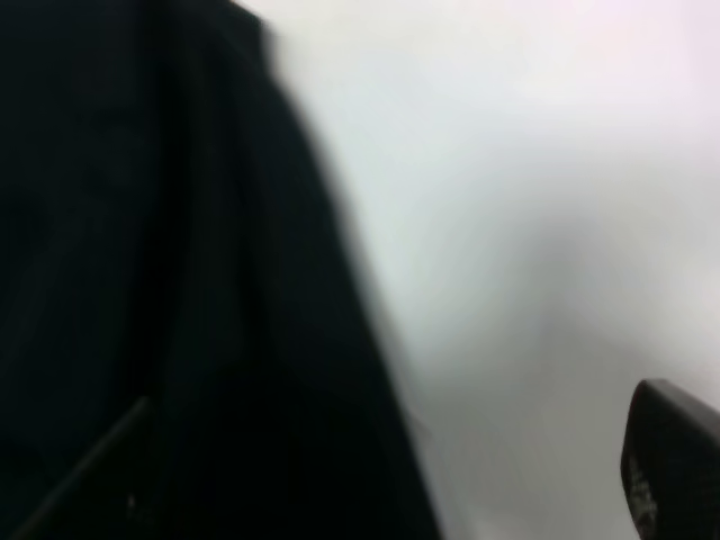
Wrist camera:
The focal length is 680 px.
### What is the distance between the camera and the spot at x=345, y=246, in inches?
About 8.8 inches.

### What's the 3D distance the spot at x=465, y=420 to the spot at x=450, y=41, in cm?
About 14.2 centimetres.

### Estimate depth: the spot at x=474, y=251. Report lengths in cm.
About 23.2 centimetres.

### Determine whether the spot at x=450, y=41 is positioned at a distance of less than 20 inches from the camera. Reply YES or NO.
YES.

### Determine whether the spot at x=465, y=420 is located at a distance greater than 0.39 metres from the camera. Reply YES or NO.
NO.

